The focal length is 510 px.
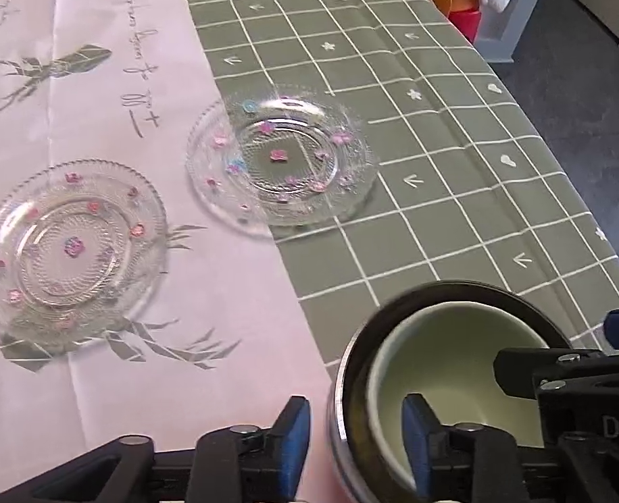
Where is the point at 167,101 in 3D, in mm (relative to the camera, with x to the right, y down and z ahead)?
(-126, -133, 421)

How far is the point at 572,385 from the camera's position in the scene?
0.12 m

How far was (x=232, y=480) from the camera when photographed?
0.262 feet

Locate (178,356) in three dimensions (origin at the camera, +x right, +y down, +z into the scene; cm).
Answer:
(-8.2, 6.4, 30.1)

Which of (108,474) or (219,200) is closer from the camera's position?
(108,474)

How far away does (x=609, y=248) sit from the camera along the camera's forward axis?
1.259ft

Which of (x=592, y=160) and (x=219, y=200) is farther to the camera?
(x=592, y=160)

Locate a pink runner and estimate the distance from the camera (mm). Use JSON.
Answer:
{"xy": [86, 73], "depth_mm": 437}

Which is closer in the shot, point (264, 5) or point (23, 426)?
point (23, 426)

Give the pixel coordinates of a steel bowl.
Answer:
(349, 411)

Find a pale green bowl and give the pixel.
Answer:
(459, 349)

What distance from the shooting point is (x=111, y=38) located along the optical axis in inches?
18.50

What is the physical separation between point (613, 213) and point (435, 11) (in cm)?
119.6

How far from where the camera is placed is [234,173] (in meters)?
0.38

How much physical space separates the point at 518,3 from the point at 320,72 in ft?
4.37

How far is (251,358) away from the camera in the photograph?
1.000ft

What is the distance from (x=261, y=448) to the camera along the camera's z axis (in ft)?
0.34

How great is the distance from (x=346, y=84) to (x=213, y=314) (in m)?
0.26

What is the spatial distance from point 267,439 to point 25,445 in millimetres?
238

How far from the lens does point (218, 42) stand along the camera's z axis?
0.47 meters
